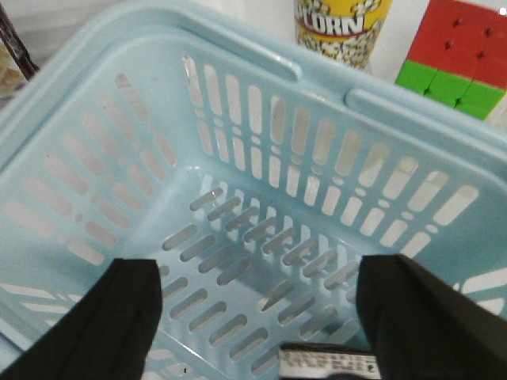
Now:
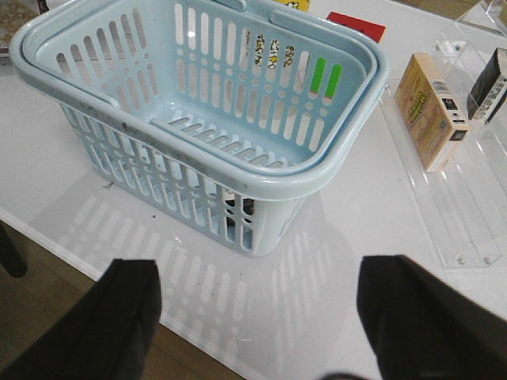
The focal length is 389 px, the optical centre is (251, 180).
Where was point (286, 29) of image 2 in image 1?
[375, 120]
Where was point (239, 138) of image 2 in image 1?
[294, 223]
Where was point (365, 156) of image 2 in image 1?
hidden
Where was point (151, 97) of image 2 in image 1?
[167, 169]
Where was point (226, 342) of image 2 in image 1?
out of view
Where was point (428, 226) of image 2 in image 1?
out of view
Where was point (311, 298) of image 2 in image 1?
out of view
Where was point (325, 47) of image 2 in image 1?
[451, 160]
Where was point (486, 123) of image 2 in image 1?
out of view
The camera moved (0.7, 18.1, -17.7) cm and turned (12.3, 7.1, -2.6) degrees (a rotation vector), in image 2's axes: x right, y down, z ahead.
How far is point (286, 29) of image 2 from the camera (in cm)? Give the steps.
In image 1: (375, 120)
Lens distortion: small
With the camera's turn undone = (375, 120) rotated by (-12.3, -7.1, 2.6) degrees = (323, 209)
Disparity in y = 209 − 29 = 180 px
Pixels from centre = 209 − 180 = 29 px
Depth = (focal length × move down − pixels from centre × move ahead) / disparity = (389 × 18.1 − 29 × (-17.7)) / 180 = (7040.9 − (-513.3)) / 180 = 7554.2 / 180 = 42.0 cm
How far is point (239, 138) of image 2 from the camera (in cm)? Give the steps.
In image 1: (294, 223)
Lens distortion: small
With the camera's turn undone = (294, 223) rotated by (-12.3, -7.1, 2.6) degrees = (242, 311)
Disparity in y = 311 − 138 = 173 px
Pixels from centre = 311 − 180 = 131 px
Depth = (focal length × move down − pixels from centre × move ahead) / disparity = (389 × 18.1 − 131 × (-17.7)) / 173 = (7040.9 − (-2318.7)) / 173 = 9359.6 / 173 = 54.1 cm
